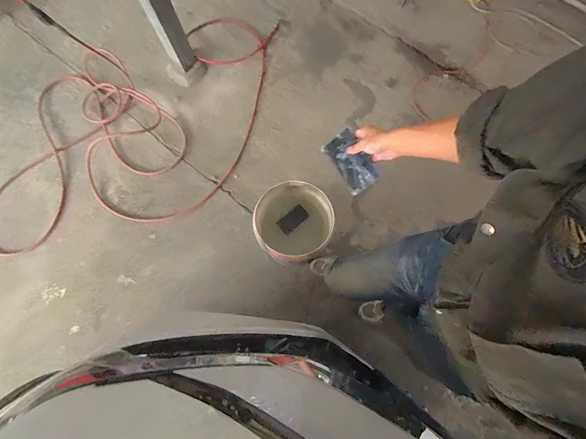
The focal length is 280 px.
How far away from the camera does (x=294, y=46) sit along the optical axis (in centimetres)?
162.8

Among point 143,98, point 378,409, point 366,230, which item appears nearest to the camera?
point 378,409

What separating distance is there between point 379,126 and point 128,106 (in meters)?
1.425

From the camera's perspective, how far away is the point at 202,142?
1.588 m

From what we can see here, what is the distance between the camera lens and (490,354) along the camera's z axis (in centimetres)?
27.0

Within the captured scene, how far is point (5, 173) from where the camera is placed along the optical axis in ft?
5.017

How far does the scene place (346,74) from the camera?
159.3 centimetres

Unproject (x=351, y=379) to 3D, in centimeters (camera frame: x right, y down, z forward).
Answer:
(14.1, 38.8, 67.5)

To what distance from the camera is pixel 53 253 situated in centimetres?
143.6

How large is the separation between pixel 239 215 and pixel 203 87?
0.814 metres

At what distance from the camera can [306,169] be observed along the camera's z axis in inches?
59.83

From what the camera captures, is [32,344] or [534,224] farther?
[32,344]

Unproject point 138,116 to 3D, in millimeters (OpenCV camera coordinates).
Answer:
(-875, -587, 1580)

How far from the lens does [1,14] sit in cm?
175.6

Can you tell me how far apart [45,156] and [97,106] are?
39.0 centimetres

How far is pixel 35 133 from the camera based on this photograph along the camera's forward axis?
1.587 metres

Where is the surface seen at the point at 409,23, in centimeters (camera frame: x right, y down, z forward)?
(70.3, -118.7, 168.5)

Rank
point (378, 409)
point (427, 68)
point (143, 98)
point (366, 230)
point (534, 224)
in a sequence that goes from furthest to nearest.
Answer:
1. point (427, 68)
2. point (143, 98)
3. point (366, 230)
4. point (378, 409)
5. point (534, 224)

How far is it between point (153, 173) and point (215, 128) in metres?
0.430

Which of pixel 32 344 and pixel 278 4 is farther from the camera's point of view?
pixel 278 4

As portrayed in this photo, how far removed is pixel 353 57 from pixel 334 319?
1.558 meters

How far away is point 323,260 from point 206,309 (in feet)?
1.956

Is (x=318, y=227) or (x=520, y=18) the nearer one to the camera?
(x=318, y=227)
